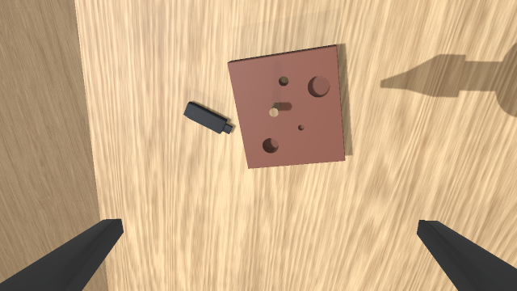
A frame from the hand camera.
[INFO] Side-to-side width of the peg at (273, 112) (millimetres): 7 mm
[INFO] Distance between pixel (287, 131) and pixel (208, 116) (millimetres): 70 mm
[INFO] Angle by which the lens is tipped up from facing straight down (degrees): 25 deg
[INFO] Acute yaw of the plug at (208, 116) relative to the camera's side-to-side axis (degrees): 26 deg
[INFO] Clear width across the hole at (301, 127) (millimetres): 5 mm
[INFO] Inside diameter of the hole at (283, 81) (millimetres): 8 mm
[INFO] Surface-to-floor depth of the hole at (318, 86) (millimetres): 7 mm
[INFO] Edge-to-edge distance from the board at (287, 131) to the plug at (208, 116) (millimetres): 9 mm
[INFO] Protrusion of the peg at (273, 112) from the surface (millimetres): 16 mm
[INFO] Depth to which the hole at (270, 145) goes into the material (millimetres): 11 mm
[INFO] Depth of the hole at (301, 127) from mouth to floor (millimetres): 3 mm
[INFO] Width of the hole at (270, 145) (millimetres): 14 mm
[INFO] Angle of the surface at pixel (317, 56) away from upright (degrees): 90 deg
